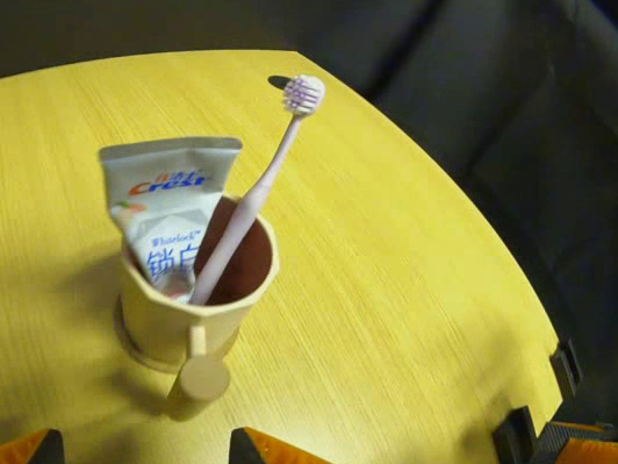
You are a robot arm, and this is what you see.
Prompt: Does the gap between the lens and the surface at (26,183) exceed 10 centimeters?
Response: yes

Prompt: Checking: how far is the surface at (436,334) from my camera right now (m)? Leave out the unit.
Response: 0.348

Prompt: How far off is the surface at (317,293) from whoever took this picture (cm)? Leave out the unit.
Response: 31.5

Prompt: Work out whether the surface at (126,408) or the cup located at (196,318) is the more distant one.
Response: surface at (126,408)

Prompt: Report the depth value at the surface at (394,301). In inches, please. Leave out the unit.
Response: 13.7

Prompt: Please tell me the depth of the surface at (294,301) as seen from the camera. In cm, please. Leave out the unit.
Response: 30.0

